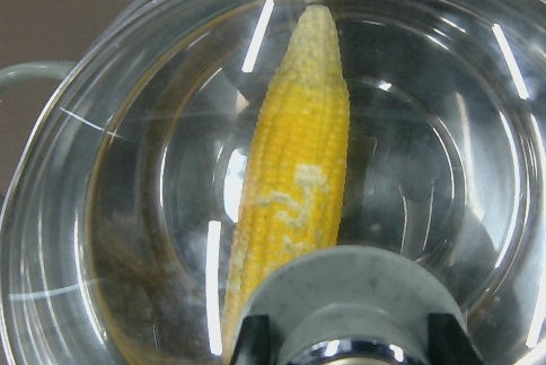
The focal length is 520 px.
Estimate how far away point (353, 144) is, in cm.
28.5
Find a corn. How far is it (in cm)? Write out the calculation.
Position in the image: (290, 207)
Edges: (245, 177), (342, 195)
Span in the image = √((342 − 245)² + (195 − 177)²) = 99 px
Real span ≈ 4.5 cm
Distance = focal length × real span ÷ span in the image = 520 × 4.5 ÷ 99 = 23.6 cm
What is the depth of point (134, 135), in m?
0.217
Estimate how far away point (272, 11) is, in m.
0.206
